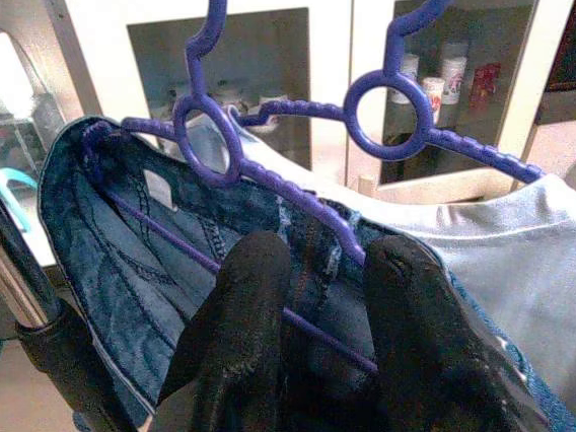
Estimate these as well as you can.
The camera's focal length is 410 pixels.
Comparing the spot at column 530, row 236 with the spot at column 214, row 265, the object at greater depth is the spot at column 214, row 265.
Of the spot at column 355, row 51 and the spot at column 543, row 181, the camera is farther from the spot at column 355, row 51.
The spot at column 359, row 0 lies at roughly 0.573 m from the camera.
The spot at column 317, row 333 appears at a camera distance of 0.139 m.
The spot at column 322, row 67 lies at roughly 0.616 m from the camera.
